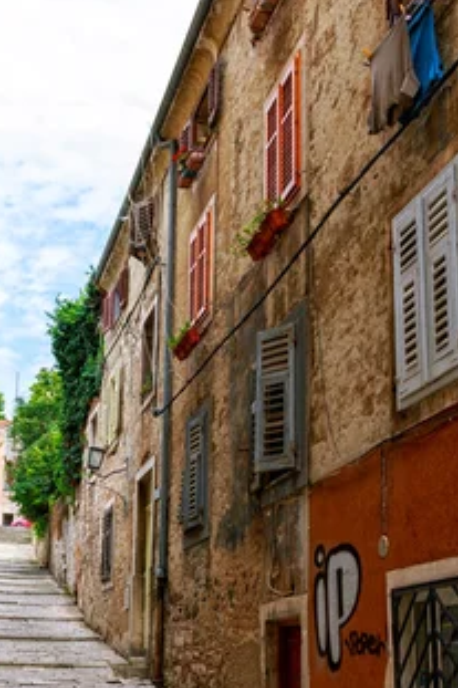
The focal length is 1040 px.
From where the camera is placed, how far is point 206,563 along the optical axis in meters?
11.9

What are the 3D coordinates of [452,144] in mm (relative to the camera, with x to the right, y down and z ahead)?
(1424, -1273, 6859)

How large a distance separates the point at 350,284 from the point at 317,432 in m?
1.33

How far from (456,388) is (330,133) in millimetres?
3494

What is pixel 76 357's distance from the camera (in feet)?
77.0

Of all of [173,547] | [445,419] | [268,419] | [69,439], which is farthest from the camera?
[69,439]

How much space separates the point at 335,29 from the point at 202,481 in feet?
17.6

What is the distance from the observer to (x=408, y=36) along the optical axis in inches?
292

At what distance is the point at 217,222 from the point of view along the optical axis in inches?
518

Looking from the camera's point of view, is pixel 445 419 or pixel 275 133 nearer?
pixel 445 419

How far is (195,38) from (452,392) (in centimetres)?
894

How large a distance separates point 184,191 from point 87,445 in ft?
29.4

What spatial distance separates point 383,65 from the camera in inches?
303

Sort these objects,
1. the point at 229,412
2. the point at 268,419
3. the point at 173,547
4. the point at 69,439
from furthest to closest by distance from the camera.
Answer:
the point at 69,439 → the point at 173,547 → the point at 229,412 → the point at 268,419

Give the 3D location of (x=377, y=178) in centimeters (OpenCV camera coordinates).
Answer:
(111, -125, 804)

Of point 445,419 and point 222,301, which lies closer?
point 445,419

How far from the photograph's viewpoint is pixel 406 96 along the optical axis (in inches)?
288

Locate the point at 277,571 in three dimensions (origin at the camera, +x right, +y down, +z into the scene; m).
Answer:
(0.43, 2.05, 9.40)

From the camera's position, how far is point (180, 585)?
1306 centimetres

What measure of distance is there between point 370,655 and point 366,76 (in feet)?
14.7

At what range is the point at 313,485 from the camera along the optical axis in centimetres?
874

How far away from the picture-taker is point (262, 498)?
10005mm

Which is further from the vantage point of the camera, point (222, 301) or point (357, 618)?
point (222, 301)
